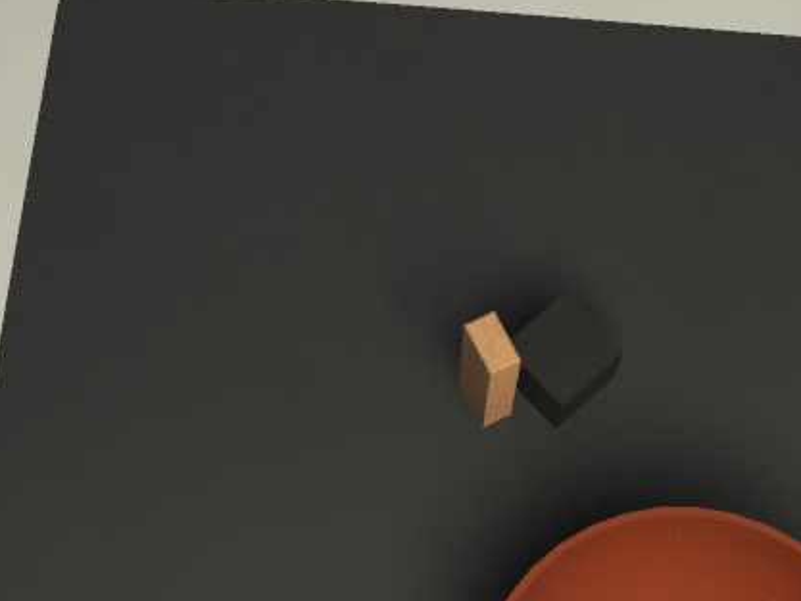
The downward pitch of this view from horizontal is 71 deg.
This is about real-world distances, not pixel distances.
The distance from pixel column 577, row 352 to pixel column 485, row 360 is 6 centimetres.
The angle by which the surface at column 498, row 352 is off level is 0 deg.
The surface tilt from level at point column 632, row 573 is 55 deg.
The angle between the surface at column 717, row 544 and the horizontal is 70 deg.
